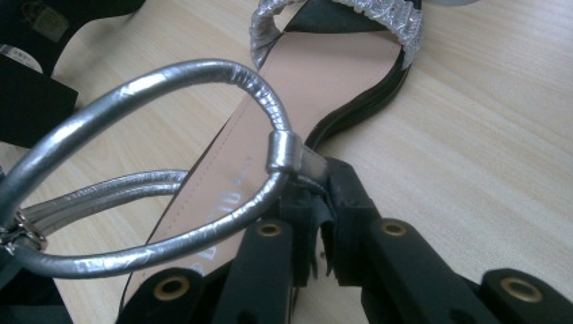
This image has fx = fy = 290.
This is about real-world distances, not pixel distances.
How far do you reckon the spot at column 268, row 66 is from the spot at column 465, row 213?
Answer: Approximately 13.5cm
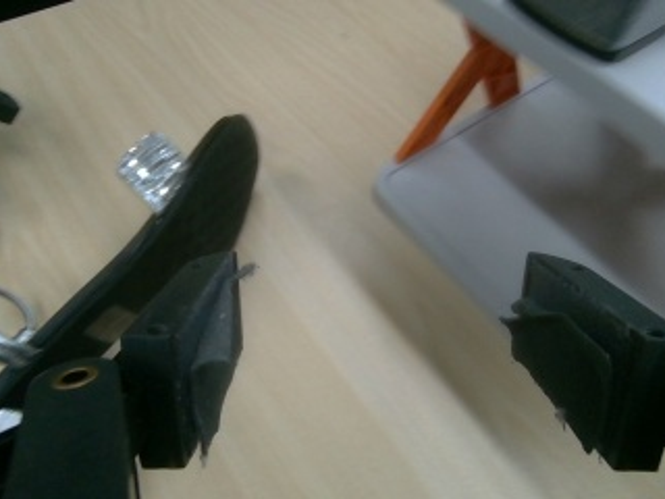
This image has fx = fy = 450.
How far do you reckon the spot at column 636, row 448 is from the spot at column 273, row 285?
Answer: Approximately 24.4cm
